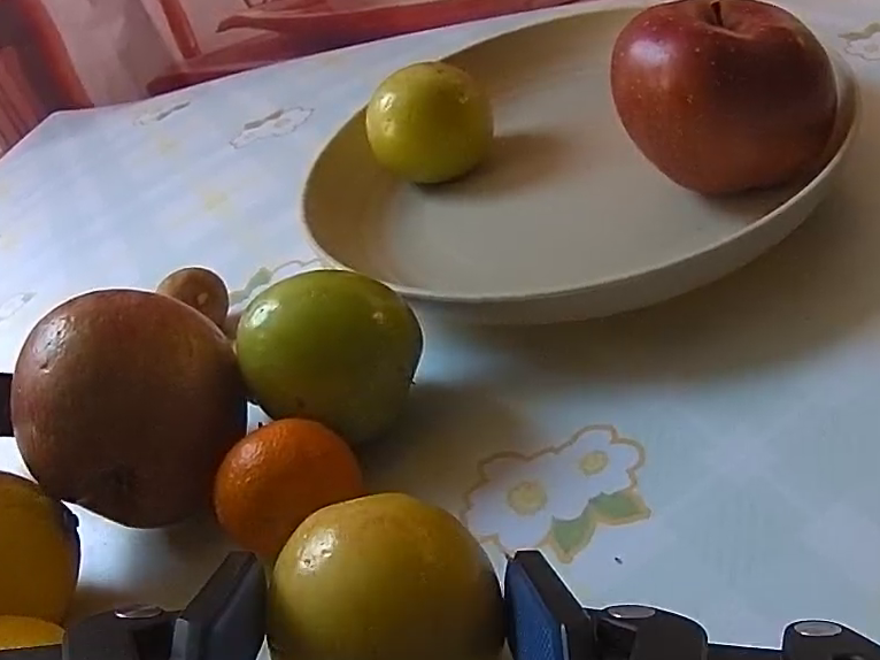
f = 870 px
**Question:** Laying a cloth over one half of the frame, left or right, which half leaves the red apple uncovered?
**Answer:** left

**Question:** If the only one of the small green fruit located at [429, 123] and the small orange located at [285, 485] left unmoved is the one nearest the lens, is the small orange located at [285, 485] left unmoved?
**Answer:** yes

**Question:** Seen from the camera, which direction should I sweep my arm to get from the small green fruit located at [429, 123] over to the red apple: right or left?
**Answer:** right

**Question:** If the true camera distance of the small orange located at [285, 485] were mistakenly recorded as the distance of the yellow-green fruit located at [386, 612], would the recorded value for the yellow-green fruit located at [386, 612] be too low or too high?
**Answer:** too high

